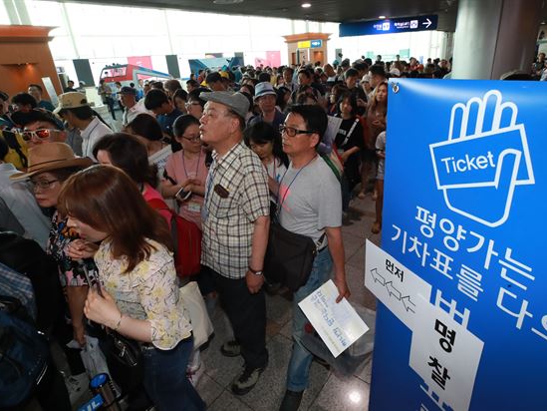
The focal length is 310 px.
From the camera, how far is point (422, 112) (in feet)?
3.14

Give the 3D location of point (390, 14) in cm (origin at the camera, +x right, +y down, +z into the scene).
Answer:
(469, -767, 1246)

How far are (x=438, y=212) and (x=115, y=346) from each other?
1567 millimetres

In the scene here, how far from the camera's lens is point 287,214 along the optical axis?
6.01 ft

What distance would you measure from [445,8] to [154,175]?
525 inches

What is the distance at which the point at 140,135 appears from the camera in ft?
9.25

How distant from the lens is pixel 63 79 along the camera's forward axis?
44.0ft

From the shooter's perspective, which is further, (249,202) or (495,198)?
(249,202)

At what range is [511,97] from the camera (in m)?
0.72

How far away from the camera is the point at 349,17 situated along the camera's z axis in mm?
12782

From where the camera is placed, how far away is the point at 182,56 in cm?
2242

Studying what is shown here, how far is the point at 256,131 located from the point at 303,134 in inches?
35.3

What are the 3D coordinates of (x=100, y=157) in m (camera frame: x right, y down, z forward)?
(-1.03, -0.29, 1.87)

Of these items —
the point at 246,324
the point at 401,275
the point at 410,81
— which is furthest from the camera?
the point at 246,324

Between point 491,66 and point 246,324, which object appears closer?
point 246,324

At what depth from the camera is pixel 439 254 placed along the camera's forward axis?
3.33 feet

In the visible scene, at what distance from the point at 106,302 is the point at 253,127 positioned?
1.71m

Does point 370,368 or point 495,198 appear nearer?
point 495,198

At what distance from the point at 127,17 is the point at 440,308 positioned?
24388 mm

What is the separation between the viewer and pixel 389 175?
1.15 metres

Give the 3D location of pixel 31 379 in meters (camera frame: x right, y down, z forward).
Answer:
(-1.08, 0.78, 1.42)

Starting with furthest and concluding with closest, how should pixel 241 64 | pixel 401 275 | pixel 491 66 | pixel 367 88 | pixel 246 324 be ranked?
1. pixel 241 64
2. pixel 367 88
3. pixel 491 66
4. pixel 246 324
5. pixel 401 275

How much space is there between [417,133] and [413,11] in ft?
46.0
